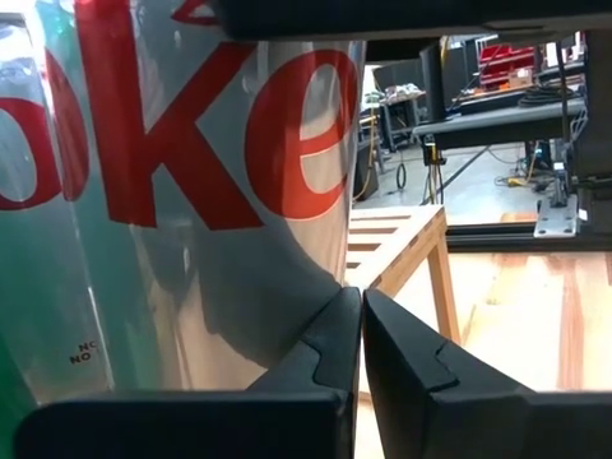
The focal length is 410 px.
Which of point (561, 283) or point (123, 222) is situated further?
point (561, 283)

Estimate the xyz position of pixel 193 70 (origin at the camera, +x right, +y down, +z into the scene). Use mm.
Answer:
(-21, -30, 79)

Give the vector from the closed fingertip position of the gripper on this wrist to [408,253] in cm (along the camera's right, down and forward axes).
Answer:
(4.1, -0.7, 11.3)

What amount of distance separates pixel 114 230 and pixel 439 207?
22.7 centimetres

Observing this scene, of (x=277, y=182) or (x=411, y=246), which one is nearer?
(x=277, y=182)

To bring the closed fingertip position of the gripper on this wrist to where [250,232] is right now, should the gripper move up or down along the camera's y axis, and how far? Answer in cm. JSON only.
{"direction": "up", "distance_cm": 1.9}

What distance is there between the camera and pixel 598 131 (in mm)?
456

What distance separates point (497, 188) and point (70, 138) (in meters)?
3.690

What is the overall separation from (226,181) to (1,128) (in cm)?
5.2

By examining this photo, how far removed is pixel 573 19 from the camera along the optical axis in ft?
0.207

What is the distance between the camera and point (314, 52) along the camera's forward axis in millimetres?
85

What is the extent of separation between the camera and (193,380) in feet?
0.328

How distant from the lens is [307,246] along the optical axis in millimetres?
98

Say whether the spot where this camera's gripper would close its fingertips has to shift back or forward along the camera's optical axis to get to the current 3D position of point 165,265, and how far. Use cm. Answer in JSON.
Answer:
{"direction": "back", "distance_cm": 1.7}

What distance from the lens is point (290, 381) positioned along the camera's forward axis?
0.196 ft

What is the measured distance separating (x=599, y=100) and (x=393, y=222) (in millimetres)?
349

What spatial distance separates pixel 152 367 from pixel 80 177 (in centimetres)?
4.6

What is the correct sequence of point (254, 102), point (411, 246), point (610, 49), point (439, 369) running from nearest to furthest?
point (439, 369) → point (254, 102) → point (411, 246) → point (610, 49)

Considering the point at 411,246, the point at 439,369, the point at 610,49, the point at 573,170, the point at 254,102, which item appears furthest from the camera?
the point at 573,170

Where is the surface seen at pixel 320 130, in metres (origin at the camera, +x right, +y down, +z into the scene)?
(0.003, -0.022, 0.092)

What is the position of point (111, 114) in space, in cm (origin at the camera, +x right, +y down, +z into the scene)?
(-3.8, -2.2, 8.2)

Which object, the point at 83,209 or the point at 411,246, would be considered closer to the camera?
the point at 83,209

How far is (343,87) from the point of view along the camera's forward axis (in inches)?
3.67

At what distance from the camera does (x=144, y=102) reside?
8.1cm

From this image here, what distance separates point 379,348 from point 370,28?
5.8cm

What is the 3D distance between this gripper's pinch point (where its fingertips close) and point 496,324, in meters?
0.366

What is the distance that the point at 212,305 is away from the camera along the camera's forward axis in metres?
0.095
